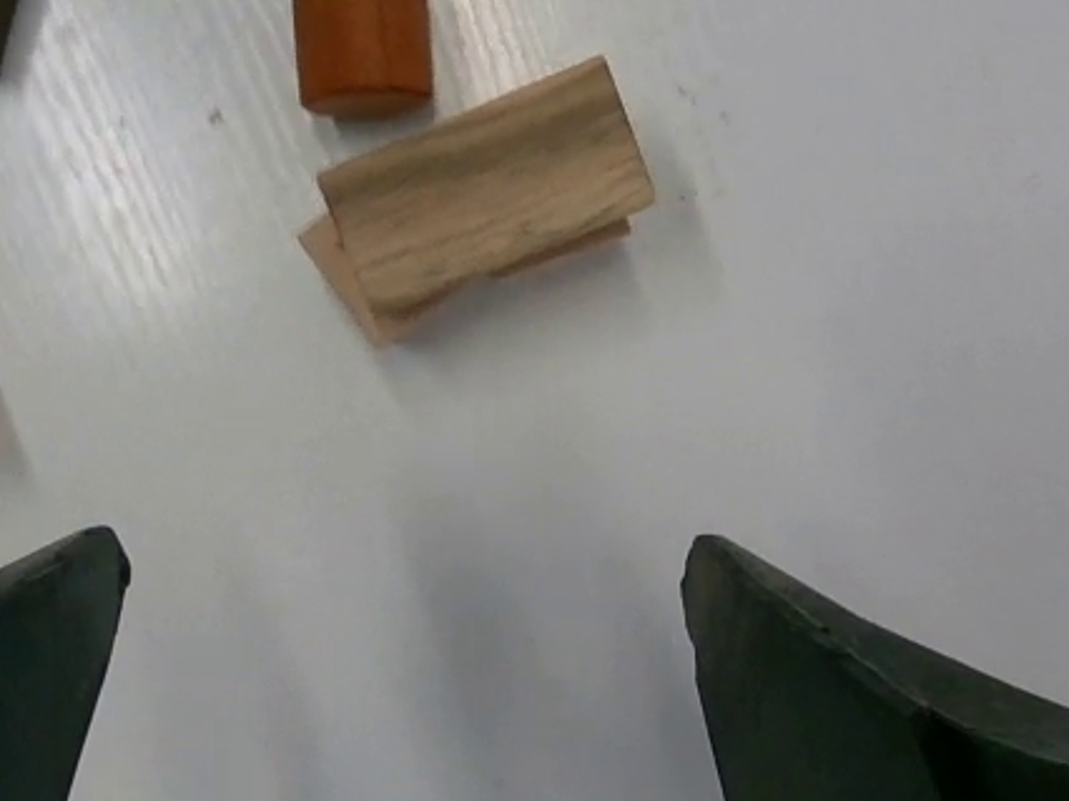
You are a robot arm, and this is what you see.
Suppose the image were accidentally flipped horizontally. Would the long tan block at (533, 172) then show up to the left or right of the orange cylinder at (360, 8)?

Left.

With pixel x growing to the right, is the x of the orange cylinder at (360, 8) minus the x of the long tan block at (533, 172) positive or negative?

Negative.

